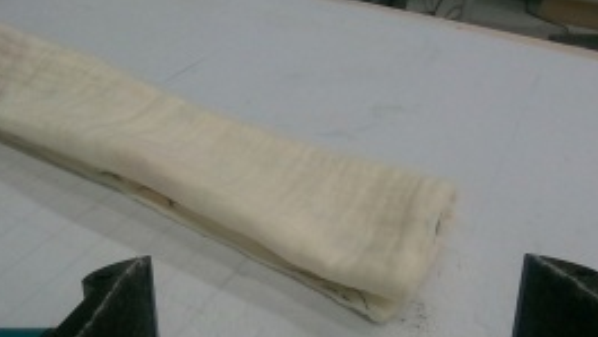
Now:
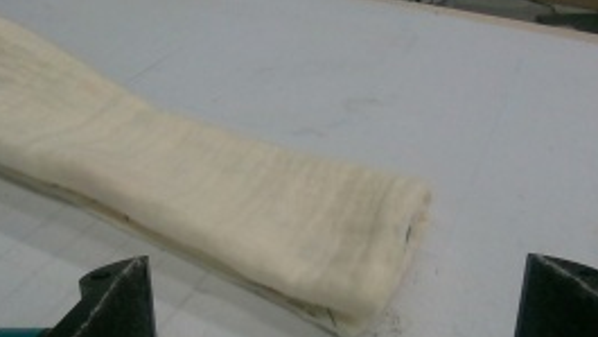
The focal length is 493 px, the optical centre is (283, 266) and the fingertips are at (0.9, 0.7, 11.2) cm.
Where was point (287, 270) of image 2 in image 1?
[325, 256]
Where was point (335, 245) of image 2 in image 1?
[368, 236]
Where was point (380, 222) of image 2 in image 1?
[411, 216]
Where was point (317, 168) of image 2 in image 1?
[350, 166]
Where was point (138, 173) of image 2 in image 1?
[186, 162]
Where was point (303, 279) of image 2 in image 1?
[341, 264]
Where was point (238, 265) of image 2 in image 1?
[279, 250]
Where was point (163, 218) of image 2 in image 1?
[211, 204]
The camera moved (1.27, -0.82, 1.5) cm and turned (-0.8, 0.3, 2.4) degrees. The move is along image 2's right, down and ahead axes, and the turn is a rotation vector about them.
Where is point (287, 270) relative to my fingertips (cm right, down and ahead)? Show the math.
Same point in image 1: (325, 256)
Lens distortion: small
Without the rotation = (325, 256) rotated by (0.8, -0.3, -2.4) degrees = (322, 247)
Shift in x = 322 − 287 = 35 px
Pixels from centre = 322 − 283 = 39 px
Depth = (focal length × move right − pixels from centre × move ahead) / shift = (493 × 1.27 − 39 × 1.5) / 35 = (626.11 − 58.5) / 35 = 567.61 / 35 = 16.2 cm
Right of the camera = (x − centre x) × depth / focal length = (287 − 283) × 16.2 / 493 = 0.1 cm
Down from the camera = (y − centre y) × depth / focal length = (270 − 266) × 16.2 / 493 = 0.1 cm
From the fingertips = (right, down, depth) − fingertips = (0.1, 0.1, 16.2) − (0.9, 0.7, 11.2) = (-0.8, -0.6, 5.0) cm
If I closed now, would that point be between the fingertips? no
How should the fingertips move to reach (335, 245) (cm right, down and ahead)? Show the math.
Same point in image 1: (368, 236)
Lens distortion: small
Without the rotation = (368, 236) rotated by (0.8, -0.3, -2.4) degrees = (364, 226)
Shift in x = 364 − 335 = 29 px
Pixels from centre = 364 − 283 = 81 px
Depth = (focal length × move right − pixels from centre × move ahead) / shift = (493 × 1.27 − 81 × 1.5) / 29 = (626.11 − 121.5) / 29 = 504.61 / 29 = 17.4 cm
Right of the camera = (x − centre x) × depth / focal length = (335 − 283) × 17.4 / 493 = 1.8 cm
Down from the camera = (y − centre y) × depth / focal length = (245 − 266) × 17.4 / 493 = -0.7 cm
From the fingertips = (right, down, depth) − fingertips = (1.8, -0.7, 17.4) − (0.9, 0.7, 11.2) = (0.9, -1.4, 6.2) cm
If I closed now, would that point be between the fingertips? no
